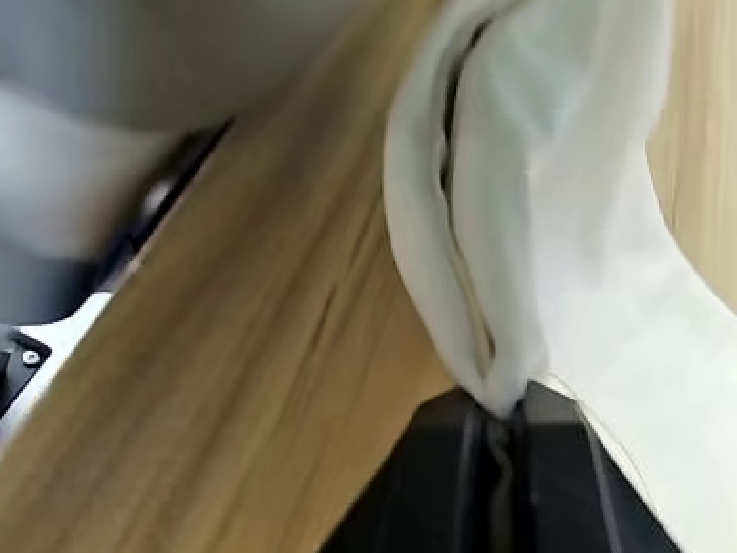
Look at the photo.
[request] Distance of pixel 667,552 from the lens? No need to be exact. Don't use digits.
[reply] six centimetres
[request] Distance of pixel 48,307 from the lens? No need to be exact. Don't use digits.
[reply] sixteen centimetres
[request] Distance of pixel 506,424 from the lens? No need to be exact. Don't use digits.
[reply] seven centimetres
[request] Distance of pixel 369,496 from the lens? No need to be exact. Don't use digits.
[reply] seven centimetres
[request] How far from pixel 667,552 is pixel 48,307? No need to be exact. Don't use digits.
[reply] fifteen centimetres
